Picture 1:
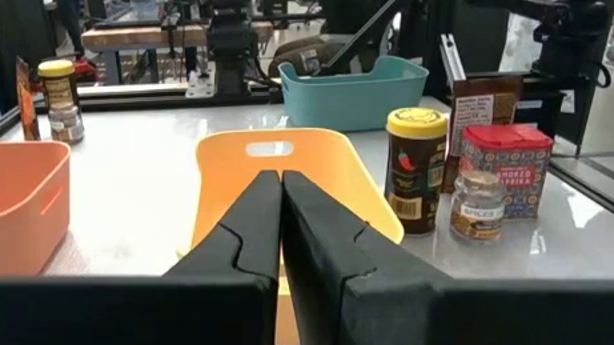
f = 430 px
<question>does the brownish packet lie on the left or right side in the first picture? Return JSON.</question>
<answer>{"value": "right"}</answer>
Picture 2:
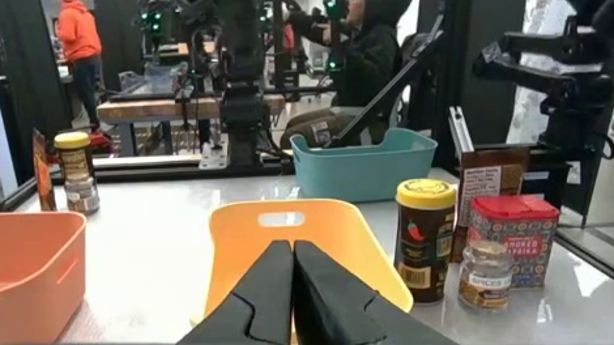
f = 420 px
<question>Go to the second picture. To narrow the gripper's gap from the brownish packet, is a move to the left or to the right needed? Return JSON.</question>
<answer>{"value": "right"}</answer>
